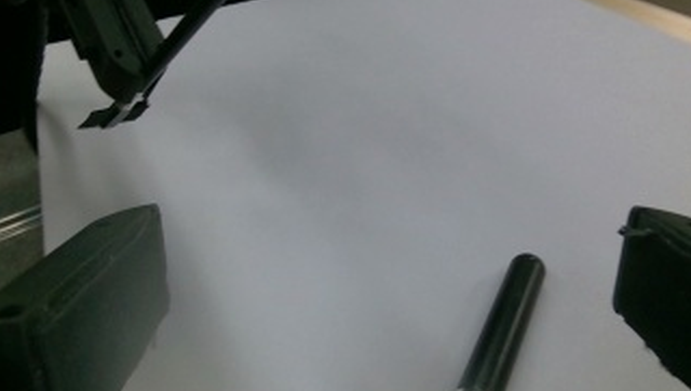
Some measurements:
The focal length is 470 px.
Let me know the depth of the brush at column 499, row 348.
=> In this image, the depth of the brush at column 499, row 348 is roughly 7.4 inches.
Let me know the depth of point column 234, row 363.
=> In this image, the depth of point column 234, row 363 is roughly 8.0 inches.
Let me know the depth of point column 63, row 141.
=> In this image, the depth of point column 63, row 141 is roughly 13.0 inches.
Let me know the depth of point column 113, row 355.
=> In this image, the depth of point column 113, row 355 is roughly 2.8 inches.
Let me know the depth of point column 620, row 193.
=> In this image, the depth of point column 620, row 193 is roughly 10.4 inches.
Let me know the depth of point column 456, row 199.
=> In this image, the depth of point column 456, row 199 is roughly 10.5 inches.
